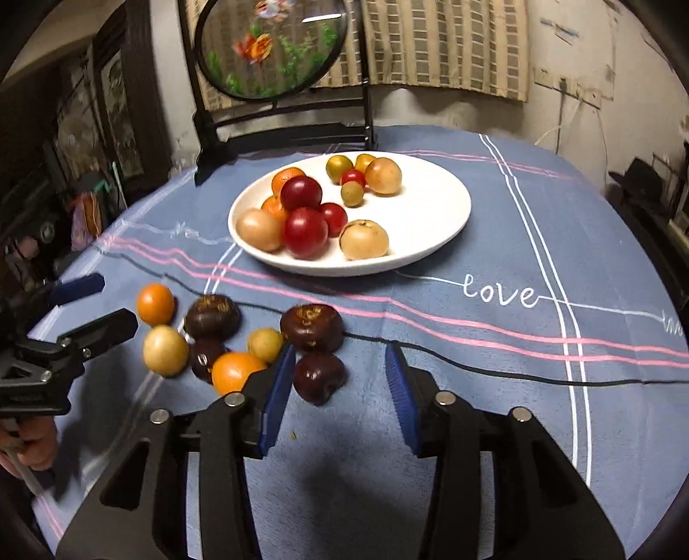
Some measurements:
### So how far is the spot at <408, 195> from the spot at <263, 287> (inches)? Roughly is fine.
Approximately 8 in.

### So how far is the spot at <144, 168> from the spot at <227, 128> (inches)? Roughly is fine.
Approximately 24 in.

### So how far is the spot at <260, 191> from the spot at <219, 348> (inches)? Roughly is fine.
Approximately 9 in.

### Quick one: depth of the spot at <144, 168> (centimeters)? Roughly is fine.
Its depth is about 115 cm.

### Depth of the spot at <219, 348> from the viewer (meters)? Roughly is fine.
It's 0.16 m away.

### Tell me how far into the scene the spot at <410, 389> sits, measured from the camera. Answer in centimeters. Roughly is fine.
I'd estimate 8 cm.

